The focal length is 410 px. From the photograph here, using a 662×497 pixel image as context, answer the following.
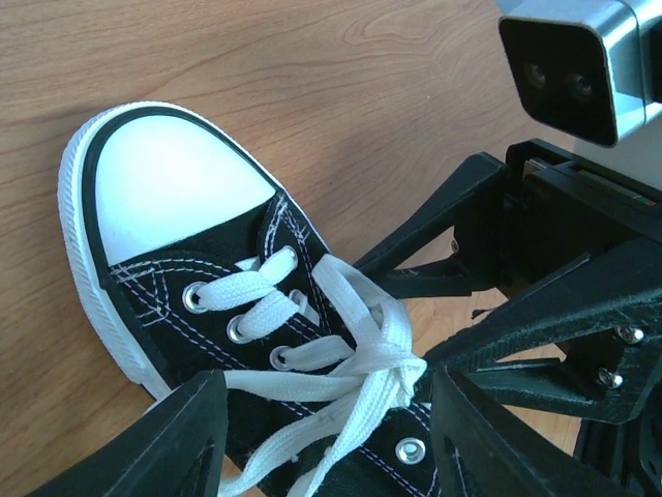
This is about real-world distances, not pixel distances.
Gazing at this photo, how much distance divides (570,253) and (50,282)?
0.184 meters

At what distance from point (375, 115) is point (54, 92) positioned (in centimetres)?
18.4

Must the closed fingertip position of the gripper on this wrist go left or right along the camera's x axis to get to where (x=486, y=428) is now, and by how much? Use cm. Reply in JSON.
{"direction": "right", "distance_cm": 2.6}

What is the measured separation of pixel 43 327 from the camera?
0.131 meters

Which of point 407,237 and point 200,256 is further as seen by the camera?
point 407,237

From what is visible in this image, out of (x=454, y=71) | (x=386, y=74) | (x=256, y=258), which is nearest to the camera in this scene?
(x=256, y=258)

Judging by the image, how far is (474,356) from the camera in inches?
4.71

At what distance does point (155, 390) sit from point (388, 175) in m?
0.185

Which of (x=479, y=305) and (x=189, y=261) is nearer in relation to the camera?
(x=189, y=261)

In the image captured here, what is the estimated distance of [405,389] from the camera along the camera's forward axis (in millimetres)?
115

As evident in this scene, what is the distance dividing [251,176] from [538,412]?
0.239 metres

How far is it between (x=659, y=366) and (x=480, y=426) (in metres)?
0.092

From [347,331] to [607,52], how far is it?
11.3 centimetres

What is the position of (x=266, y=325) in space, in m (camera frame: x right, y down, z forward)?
(-0.019, 0.023, 0.125)

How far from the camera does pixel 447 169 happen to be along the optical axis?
300 millimetres

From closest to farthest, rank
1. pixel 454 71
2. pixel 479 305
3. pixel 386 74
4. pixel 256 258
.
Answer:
pixel 256 258 < pixel 479 305 < pixel 386 74 < pixel 454 71

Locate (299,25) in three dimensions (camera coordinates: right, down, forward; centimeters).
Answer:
(-1.8, -14.5, 26.0)

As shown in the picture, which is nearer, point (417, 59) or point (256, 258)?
point (256, 258)

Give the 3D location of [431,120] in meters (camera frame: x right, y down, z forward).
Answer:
(0.081, -0.100, 0.311)

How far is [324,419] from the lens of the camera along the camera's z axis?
120 millimetres

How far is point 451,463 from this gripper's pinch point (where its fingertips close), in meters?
0.030

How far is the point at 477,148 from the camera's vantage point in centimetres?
33.6

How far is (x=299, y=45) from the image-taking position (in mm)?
253

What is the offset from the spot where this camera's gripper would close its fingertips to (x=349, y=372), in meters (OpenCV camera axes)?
(0.006, 0.002, 0.025)

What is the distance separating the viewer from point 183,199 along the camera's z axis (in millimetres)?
131

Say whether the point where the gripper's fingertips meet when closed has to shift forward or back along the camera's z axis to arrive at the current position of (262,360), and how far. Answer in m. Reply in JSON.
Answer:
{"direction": "forward", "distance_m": 0.035}

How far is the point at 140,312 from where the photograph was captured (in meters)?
0.120
